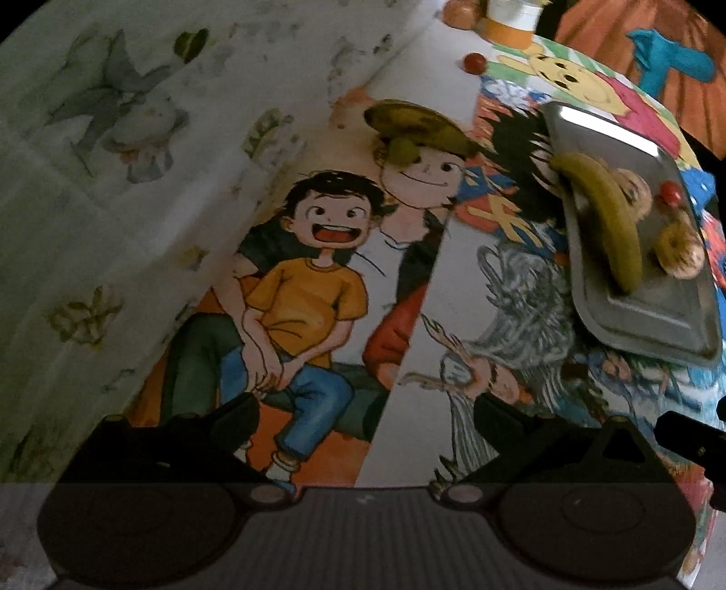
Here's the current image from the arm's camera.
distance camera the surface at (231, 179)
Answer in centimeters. 15.7 cm.
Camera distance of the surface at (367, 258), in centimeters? 23.5 cm.
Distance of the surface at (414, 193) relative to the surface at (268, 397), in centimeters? 18.9 cm.
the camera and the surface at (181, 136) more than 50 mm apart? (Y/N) Y.
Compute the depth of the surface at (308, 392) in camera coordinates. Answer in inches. 7.9 in.
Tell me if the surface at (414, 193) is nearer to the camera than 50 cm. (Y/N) Y.
